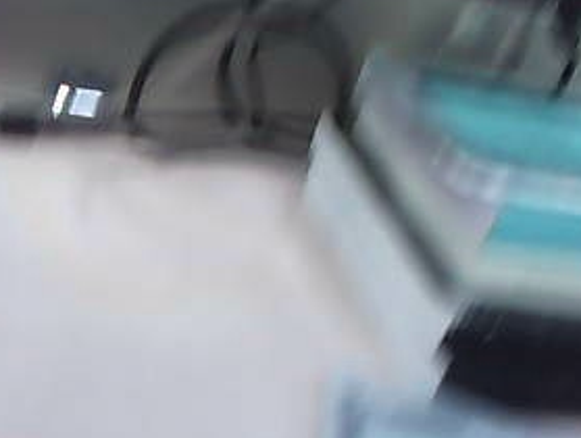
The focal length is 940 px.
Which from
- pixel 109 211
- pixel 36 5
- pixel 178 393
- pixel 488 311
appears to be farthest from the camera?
pixel 36 5

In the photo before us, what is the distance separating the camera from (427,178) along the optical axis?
49.9 cm

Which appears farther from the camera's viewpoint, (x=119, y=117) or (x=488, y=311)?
(x=119, y=117)

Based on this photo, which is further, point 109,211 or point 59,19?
point 59,19

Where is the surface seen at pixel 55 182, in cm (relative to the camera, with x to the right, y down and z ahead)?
(-12.9, -2.0, 51.8)

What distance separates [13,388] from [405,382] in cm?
18.9

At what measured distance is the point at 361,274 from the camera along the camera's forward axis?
0.52 metres

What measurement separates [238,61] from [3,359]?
0.28 meters

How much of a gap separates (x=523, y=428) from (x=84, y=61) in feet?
1.10

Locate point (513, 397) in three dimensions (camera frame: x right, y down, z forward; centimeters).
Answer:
(10.9, 8.7, 46.1)

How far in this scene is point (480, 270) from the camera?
1.509 ft

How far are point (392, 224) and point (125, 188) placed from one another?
0.501 feet

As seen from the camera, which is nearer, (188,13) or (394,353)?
(394,353)

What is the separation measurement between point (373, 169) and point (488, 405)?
157 millimetres

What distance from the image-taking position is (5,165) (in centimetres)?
51.5

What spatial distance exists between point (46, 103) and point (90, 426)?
264 millimetres

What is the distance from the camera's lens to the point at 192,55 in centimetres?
59.4

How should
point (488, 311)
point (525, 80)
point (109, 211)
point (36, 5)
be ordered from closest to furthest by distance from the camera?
point (488, 311) → point (109, 211) → point (36, 5) → point (525, 80)

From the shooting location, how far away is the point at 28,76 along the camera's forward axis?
1.910ft

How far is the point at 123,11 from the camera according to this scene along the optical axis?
1.873 ft

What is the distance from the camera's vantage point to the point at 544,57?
618mm

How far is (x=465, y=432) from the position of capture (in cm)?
44.6

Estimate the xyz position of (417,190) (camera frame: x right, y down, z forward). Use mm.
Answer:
(69, -15, 510)
